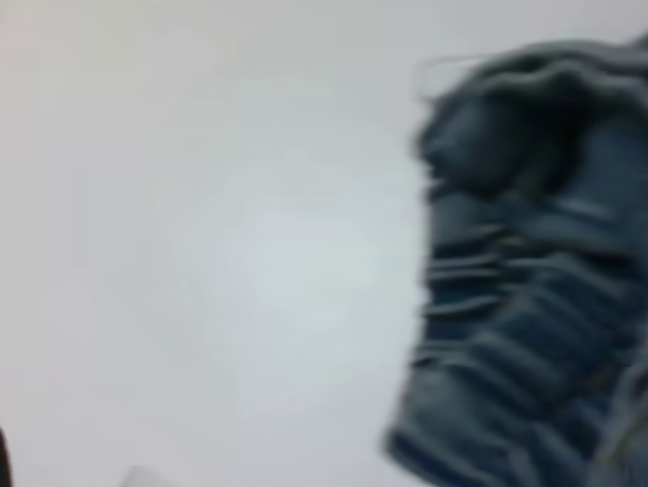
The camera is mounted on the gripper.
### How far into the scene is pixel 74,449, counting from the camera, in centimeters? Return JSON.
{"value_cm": 23.4}

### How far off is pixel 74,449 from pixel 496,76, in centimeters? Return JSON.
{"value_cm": 14.3}

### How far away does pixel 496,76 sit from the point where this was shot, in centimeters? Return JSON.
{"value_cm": 15.6}

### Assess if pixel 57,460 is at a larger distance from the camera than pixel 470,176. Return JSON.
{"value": true}

